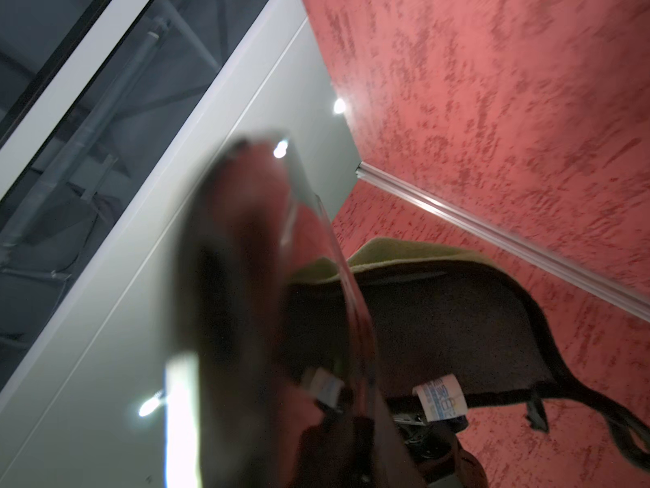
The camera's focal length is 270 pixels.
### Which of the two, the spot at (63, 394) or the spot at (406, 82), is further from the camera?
the spot at (63, 394)

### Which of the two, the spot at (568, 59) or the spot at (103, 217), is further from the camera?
the spot at (103, 217)

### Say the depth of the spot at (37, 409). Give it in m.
approx. 1.57 meters

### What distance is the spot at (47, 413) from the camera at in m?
approx. 1.62 meters

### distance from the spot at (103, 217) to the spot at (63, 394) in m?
approx. 0.96 meters

